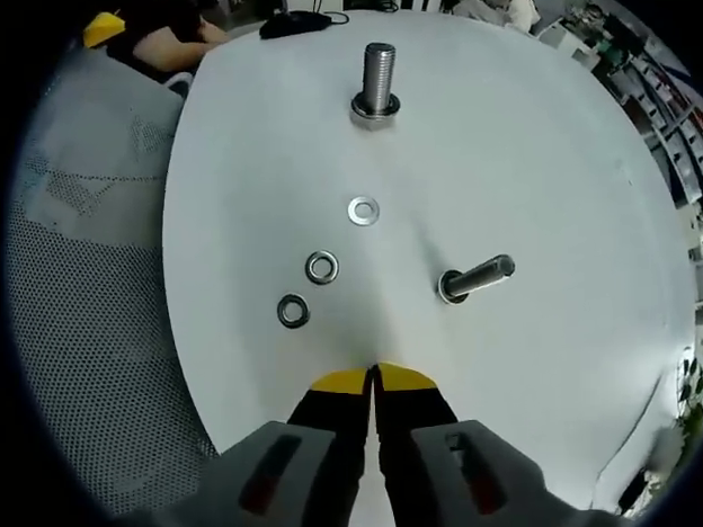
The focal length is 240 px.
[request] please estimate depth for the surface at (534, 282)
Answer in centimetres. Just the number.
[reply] 13.1
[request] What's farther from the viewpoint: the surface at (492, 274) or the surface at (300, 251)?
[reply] surface at (300, 251)
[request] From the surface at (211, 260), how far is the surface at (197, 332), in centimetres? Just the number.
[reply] 5.0
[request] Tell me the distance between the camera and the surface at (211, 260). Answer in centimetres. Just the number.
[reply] 14.2
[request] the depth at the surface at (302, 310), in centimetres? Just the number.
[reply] 13.3
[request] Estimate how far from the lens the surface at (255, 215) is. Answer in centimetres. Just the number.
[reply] 14.8
